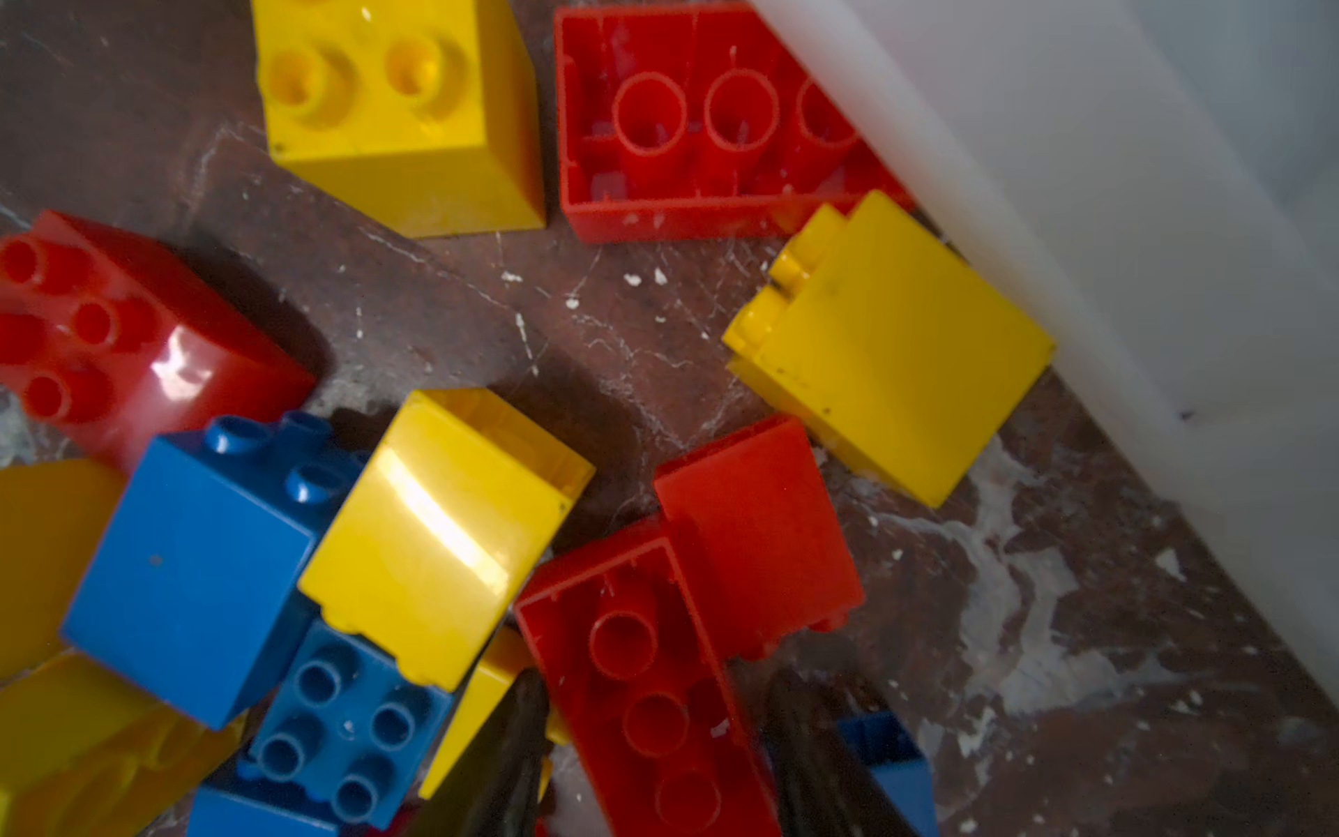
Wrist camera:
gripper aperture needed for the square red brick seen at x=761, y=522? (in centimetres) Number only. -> 2.7
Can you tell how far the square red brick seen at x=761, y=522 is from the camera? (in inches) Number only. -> 3.7
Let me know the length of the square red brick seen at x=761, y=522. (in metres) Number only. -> 0.039
